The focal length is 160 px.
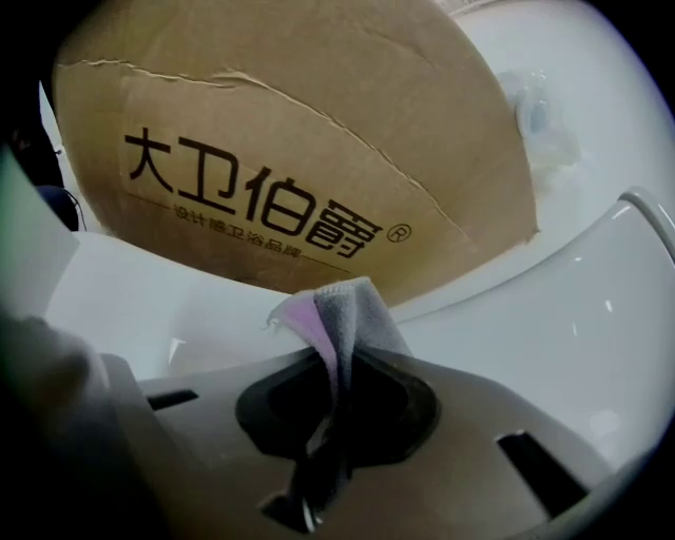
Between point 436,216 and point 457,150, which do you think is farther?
point 436,216

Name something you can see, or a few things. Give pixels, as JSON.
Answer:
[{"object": "white lid", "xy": [548, 328]}]

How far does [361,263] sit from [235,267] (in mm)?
219

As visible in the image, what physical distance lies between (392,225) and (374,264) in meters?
0.08

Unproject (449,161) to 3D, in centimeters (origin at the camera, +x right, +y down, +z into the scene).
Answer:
(10.5, -10.3, 11.8)

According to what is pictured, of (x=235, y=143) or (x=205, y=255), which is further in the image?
(x=205, y=255)

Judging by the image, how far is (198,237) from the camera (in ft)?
0.63

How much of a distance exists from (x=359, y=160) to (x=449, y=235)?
170 mm

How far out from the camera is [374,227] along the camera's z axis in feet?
0.64

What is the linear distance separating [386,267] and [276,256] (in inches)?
7.10

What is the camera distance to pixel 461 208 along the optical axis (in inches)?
6.43

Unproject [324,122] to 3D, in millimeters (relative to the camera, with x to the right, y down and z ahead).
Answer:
(-12, -116, 100)

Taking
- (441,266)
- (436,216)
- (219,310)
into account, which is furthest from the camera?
(441,266)

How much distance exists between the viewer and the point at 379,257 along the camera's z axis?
24.6 centimetres

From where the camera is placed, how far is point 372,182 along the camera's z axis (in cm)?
14.7

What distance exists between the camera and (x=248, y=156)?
118mm

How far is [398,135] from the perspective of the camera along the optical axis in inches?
4.18

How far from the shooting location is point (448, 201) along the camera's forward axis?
0.521ft
